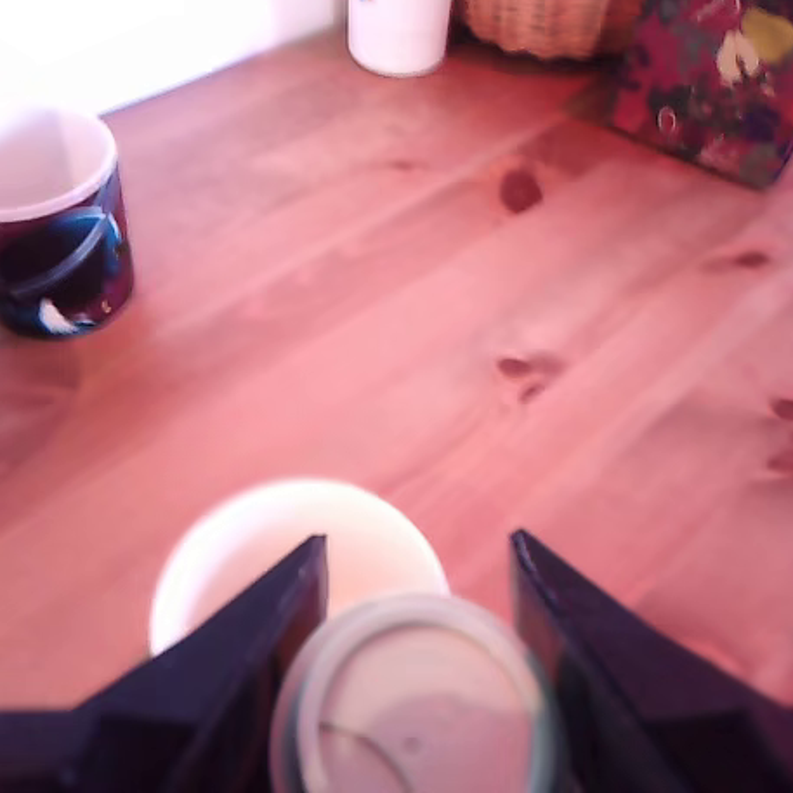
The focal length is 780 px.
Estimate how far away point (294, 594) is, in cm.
10.5
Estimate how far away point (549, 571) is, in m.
0.111
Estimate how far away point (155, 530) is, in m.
0.315
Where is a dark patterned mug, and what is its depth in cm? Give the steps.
Position in the image: (18, 184)
Opposite edges: (7, 110), (39, 335)
Size in the image = sqrt((39 - 7)^2 + (335 - 110)^2) = 227 px
Physical size ≈ 10.1 cm
Distance from the camera = focal length * physical size / size in the image = 780 * 10.1 / 227 = 34.7 cm
